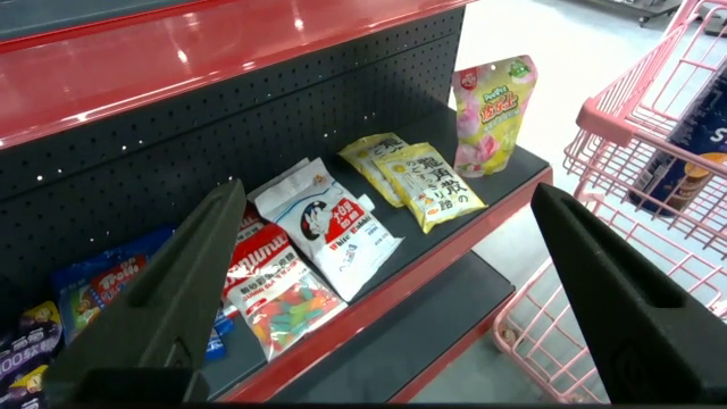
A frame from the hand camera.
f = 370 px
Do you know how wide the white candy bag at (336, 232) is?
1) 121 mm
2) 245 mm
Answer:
1
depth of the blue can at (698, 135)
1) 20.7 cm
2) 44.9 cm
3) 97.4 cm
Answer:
2
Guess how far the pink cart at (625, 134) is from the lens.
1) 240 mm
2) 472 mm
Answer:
2
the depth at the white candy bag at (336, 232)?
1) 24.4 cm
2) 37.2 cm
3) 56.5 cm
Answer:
3
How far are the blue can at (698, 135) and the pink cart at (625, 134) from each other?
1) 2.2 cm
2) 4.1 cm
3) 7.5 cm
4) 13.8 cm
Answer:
3
